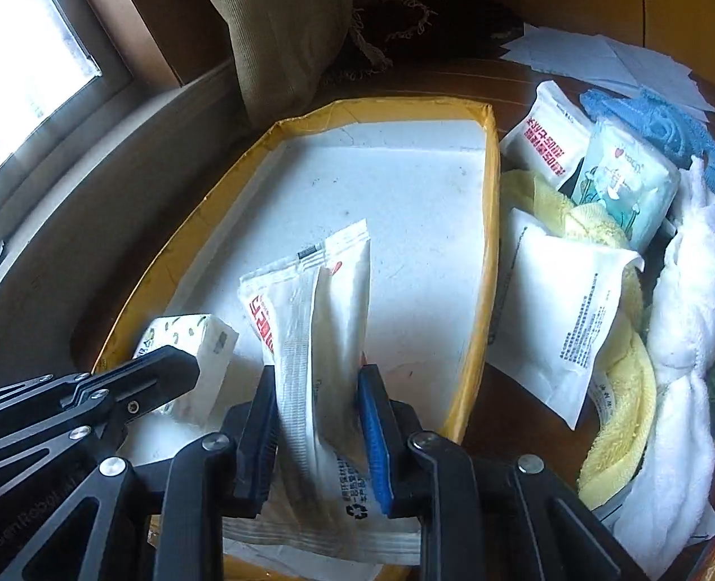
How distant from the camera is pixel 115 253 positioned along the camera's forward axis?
0.284 meters

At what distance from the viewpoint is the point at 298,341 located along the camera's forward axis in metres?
0.113

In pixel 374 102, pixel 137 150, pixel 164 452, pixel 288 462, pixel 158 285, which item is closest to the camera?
pixel 288 462

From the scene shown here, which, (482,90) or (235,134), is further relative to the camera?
(235,134)

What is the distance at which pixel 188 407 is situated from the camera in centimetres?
14.4

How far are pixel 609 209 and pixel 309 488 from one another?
0.587ft

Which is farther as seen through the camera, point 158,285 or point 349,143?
point 349,143

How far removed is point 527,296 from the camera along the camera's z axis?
0.140m

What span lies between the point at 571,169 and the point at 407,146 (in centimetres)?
13.0

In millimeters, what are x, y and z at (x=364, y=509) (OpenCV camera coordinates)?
(4, 65, 89)

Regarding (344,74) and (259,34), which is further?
(344,74)

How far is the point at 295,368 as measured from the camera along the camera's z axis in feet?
0.354

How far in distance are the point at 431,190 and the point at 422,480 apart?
0.641 feet

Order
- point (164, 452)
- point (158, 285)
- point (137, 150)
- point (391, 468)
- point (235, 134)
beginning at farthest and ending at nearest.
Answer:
point (235, 134), point (137, 150), point (158, 285), point (164, 452), point (391, 468)

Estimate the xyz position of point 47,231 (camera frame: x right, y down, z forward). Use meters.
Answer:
(-0.264, -0.051, 0.205)

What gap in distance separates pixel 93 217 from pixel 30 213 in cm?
11.1

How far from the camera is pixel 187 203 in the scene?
315 mm

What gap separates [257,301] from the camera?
128mm

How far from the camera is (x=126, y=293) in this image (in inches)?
10.11

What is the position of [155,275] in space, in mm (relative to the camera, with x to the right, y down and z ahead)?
(-130, -10, 196)

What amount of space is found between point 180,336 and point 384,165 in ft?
0.621

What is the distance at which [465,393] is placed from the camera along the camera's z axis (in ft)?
0.341

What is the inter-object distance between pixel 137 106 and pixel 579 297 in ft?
1.517
